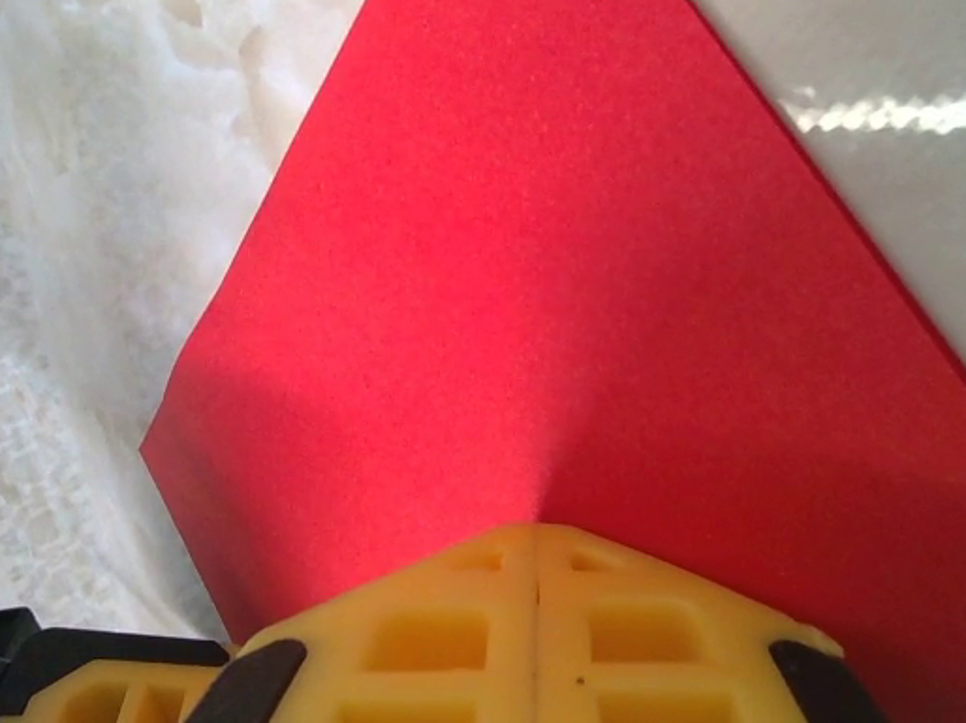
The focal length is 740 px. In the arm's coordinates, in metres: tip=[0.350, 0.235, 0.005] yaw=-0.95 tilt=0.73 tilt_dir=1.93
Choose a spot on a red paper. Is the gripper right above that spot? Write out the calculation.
Red paper: at (549, 280)
Spot straight below the gripper: (545, 559)
Offset right in the picture: about 0.002 m
Offset up in the picture: about 0.038 m
Picture right, in the arm's axes = (cos(yaw), sin(yaw)) = (cos(-0.95), sin(-0.95)) = (0.582, -0.813)
Picture up, in the arm's axes = (-sin(yaw), cos(yaw)) = (0.813, 0.582)
Move = offset right * picture right + offset up * picture up = 0.002 * (0.582, -0.813) + 0.038 * (0.813, 0.582) = (0.032, 0.020) m
Goal = tip + move = (0.350, 0.235) + (0.032, 0.020) = (0.382, 0.255) m
Distance to move = sqrt(0.032^2 + 0.020^2) = 0.038 m
Lined up (within 0.02 m)? 0.038 >= 0.02, so no
